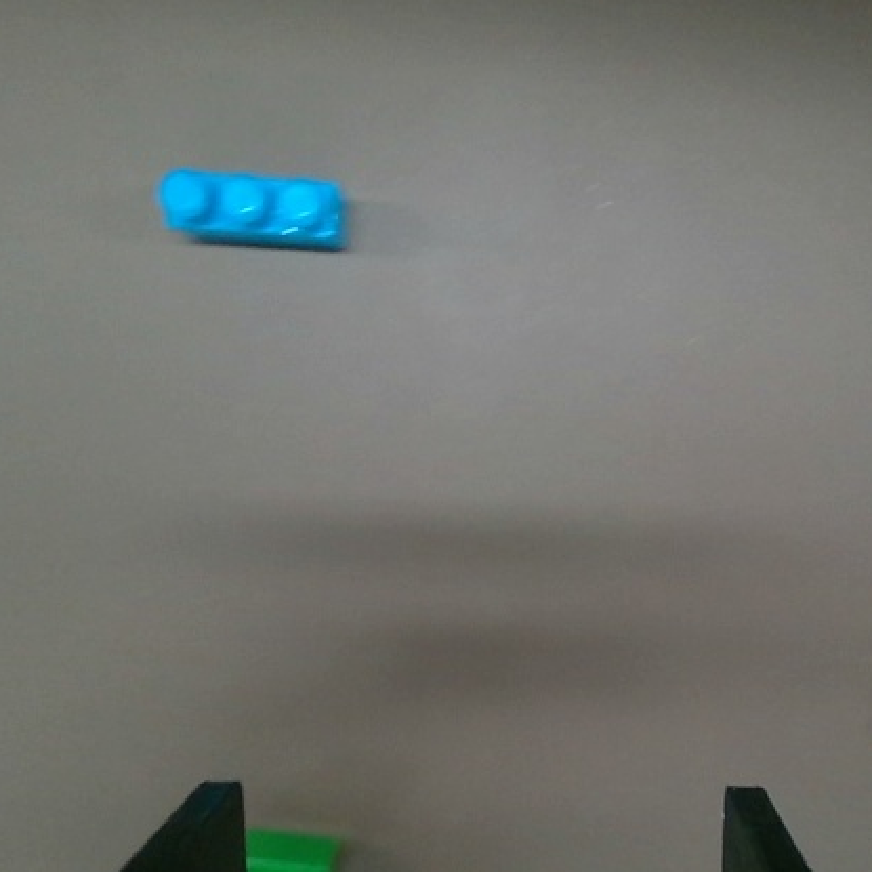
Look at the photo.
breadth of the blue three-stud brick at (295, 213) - 1.4 inches
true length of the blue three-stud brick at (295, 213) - 3.9 inches
